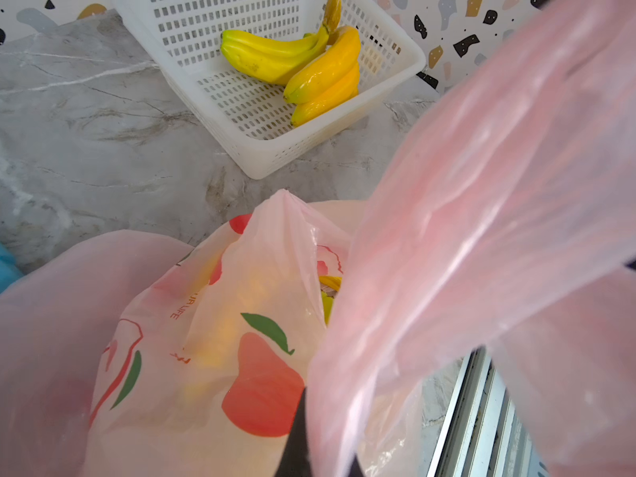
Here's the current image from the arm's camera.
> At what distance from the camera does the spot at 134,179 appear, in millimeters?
325 mm
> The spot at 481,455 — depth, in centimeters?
30.3 cm
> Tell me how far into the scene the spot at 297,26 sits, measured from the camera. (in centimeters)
49.1 cm
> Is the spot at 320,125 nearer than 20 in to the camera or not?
yep
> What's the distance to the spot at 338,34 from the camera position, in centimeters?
39.6 cm
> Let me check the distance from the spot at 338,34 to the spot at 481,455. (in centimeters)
54.7 cm
